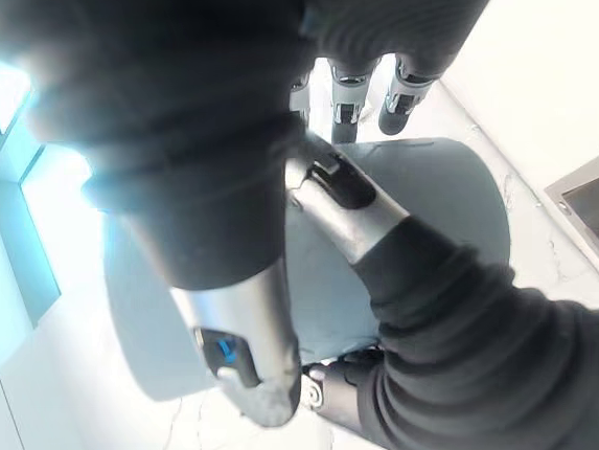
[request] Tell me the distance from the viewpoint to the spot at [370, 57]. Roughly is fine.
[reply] ~3in
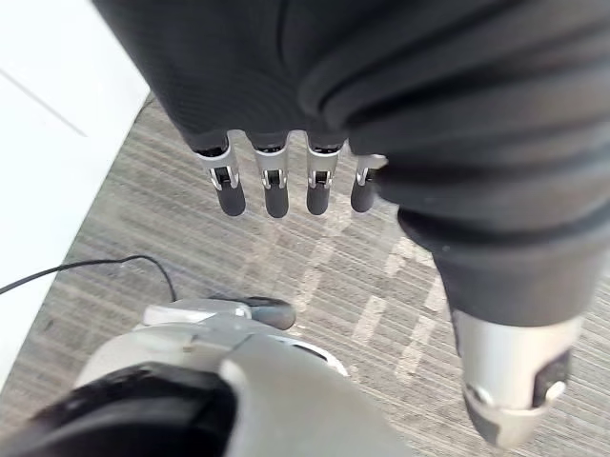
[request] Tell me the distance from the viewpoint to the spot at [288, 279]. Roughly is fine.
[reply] ~25in
